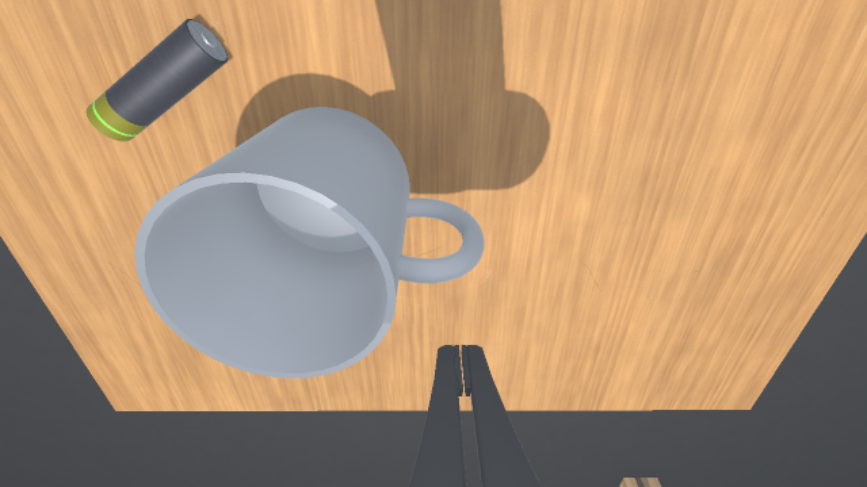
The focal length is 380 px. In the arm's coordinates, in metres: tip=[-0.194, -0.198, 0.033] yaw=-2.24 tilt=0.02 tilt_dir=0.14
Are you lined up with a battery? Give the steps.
Battery: pixel (157, 81)
Going straight down, the gripper lands at: (454, 278)
Error right in the picture ≈ -0.133 m
Error up in the picture ≈ 0.065 m
Picture right, in the arm's axes = (cos(yaw), sin(yaw)) = (cos(-2.24), sin(-2.24)) = (-0.620, -0.784)
Picture up, in the arm's axes = (-sin(yaw), cos(yaw)) = (0.784, -0.620)
Move = error right × picture right + error up × picture up = -0.133 × (-0.620, -0.784) + 0.065 × (0.784, -0.620) = (0.133, 0.064) m
Target = tip + move = (-0.194, -0.198) + (0.133, 0.064) = (-0.061, -0.134) m
Length of the move = √(0.133² + 0.064²) = 0.148 m
Lined up (within 0.02 m)? 0.148 ≥ 0.02, so no
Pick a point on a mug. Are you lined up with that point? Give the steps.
Mug: pixel (290, 250)
Going straight down, the gripper lands at: (454, 278)
Error right in the picture ≈ -0.092 m
Error up in the picture ≈ -0.028 m (measured parallel to the ground, though from here the point appears above the landing spot)
Picture right, in the arm's axes = (cos(yaw), sin(yaw)) = (cos(-2.24), sin(-2.24)) = (-0.620, -0.784)
Picture up, in the arm's axes = (-sin(yaw), cos(yaw)) = (0.784, -0.620)
Move = error right × picture right + error up × picture up = -0.092 × (-0.620, -0.784) + (-0.028) × (0.784, -0.620) = (0.035, 0.089) m
Target = tip + move = (-0.194, -0.198) + (0.035, 0.089) = (-0.159, -0.109) m
Length of the move = √(0.035² + 0.089²) = 0.096 m
Lined up (within 0.02 m)? 0.096 ≥ 0.02, so no
